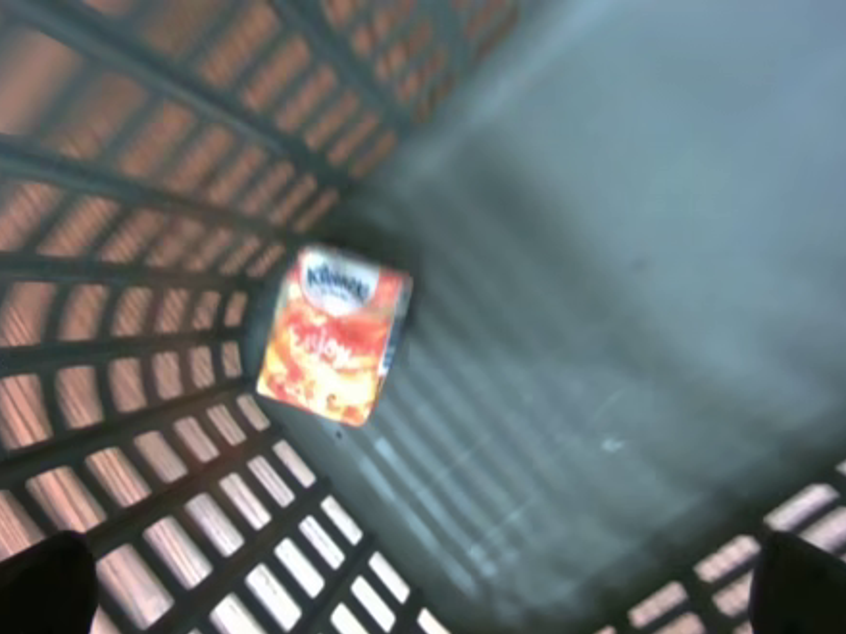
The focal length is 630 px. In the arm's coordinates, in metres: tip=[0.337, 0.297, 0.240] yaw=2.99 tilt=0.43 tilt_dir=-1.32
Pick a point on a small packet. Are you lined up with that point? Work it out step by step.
Small packet: at (343, 298)
Spot straight below the gripper: (489, 388)
Error right in the image ≈ -0.065 m
Error up in the image ≈ 0.043 m
Image right, in the arm's axes = (cos(yaw), sin(yaw)) = (cos(2.99), sin(2.99)) = (-0.989, 0.151)
Image up, in the arm's axes = (-sin(yaw), cos(yaw)) = (-0.151, -0.989)
Move = error right × image right + error up × image up = -0.065 × (-0.989, 0.151) + 0.043 × (-0.151, -0.989) = (0.058, -0.052) m
Goal = tip + move = (0.337, 0.297) + (0.058, -0.052) = (0.395, 0.245) m
Distance to move = √(0.058² + (-0.052)²) = 0.078 m
Lined up (within 0.02 m)? 0.078 ≥ 0.02, so no
